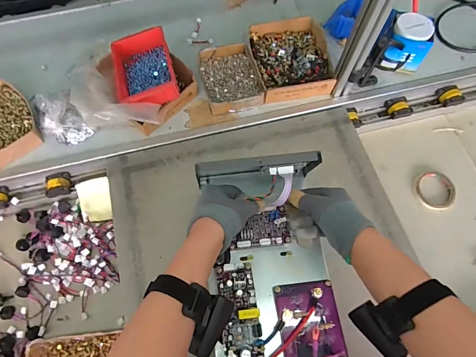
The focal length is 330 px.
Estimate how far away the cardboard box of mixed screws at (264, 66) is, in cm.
86.5
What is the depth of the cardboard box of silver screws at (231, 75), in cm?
84.1
